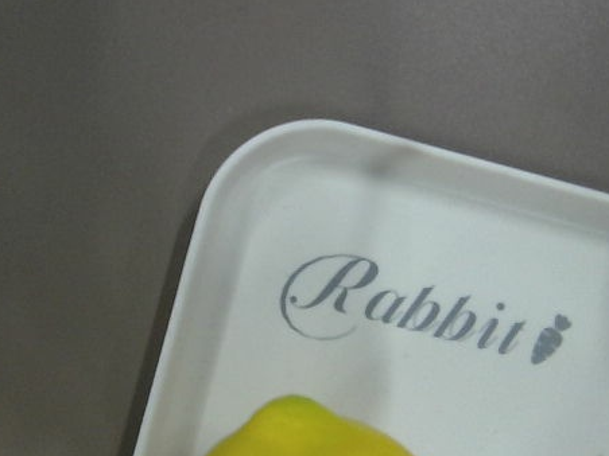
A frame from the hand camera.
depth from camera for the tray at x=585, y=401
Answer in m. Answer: 0.197 metres from the camera.
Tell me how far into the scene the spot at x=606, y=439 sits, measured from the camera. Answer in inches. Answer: Approximately 7.8 inches.
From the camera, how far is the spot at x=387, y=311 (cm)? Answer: Close to 19.2 centimetres.
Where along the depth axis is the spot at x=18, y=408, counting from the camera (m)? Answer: Depth: 0.178 metres.
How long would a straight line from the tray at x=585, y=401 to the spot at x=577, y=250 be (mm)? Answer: I get 47 millimetres.
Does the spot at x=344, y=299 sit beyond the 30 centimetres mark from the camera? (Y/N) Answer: N.
